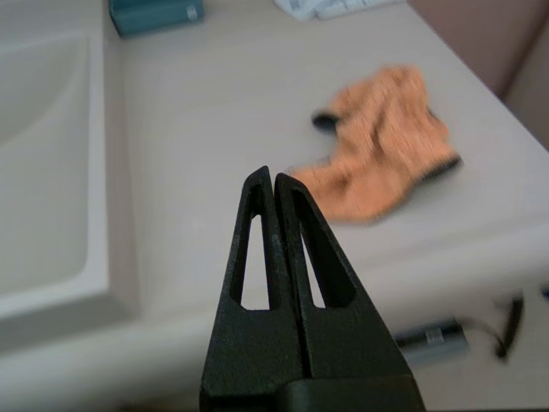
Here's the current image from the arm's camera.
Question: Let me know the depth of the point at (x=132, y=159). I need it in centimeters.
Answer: It's 40.0 cm away.

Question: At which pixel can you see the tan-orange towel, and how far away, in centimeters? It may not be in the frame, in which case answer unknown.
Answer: (x=383, y=143), 34.2 cm

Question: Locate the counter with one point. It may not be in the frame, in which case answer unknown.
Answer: (x=220, y=99)

